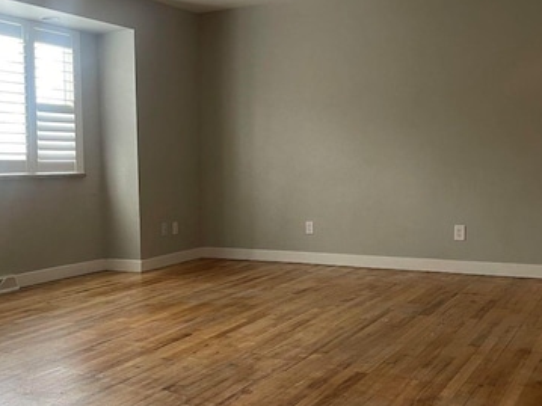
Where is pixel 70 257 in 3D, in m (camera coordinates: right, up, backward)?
(-1.74, -0.47, -5.79)

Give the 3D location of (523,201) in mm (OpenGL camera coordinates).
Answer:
(1993, 4, -5691)

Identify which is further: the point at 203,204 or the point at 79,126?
the point at 203,204

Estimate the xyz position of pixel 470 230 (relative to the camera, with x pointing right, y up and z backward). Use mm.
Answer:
(1642, -232, -5875)

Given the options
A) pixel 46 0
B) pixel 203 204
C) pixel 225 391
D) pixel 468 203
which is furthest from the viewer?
pixel 203 204

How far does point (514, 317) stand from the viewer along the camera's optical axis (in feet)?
14.0

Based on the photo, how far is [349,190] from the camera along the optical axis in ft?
20.7

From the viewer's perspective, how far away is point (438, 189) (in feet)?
19.6

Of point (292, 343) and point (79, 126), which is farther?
point (79, 126)

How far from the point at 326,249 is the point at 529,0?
2.61m

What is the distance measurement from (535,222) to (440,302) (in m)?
1.45

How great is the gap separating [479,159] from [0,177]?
3.83 m

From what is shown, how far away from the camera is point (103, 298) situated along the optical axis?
4.85 meters

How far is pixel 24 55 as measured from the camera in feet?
17.4

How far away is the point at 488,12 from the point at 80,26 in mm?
3312

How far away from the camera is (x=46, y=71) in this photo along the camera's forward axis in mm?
5542

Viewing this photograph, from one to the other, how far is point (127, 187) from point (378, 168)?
223 centimetres

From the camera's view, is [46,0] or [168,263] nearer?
[46,0]

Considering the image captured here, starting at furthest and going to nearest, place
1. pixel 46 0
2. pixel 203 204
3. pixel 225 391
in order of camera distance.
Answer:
pixel 203 204 > pixel 46 0 > pixel 225 391

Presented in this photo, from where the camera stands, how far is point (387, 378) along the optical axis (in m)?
3.06

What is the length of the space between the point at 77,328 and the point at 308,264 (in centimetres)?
291

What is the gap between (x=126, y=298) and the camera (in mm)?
4858

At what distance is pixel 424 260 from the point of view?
6.05 meters
